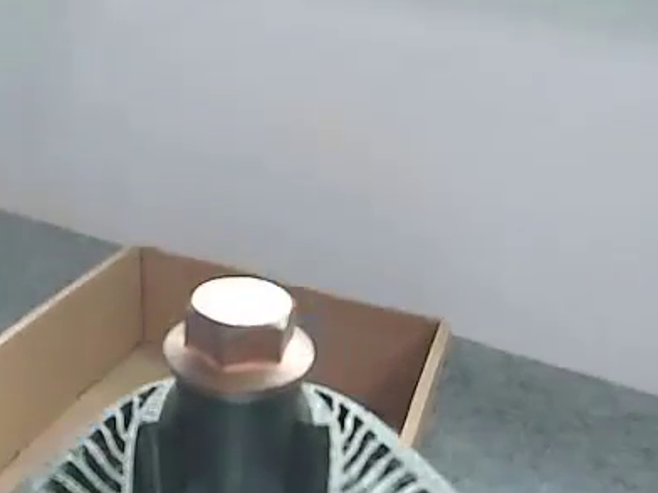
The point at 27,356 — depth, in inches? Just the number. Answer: 13.9
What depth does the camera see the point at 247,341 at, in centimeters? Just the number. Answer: 10.8
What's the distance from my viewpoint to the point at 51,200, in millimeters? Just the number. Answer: 577
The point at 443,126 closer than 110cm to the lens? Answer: yes
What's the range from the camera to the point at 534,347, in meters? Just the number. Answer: 0.490
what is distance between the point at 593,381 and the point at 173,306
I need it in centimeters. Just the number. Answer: 26.2
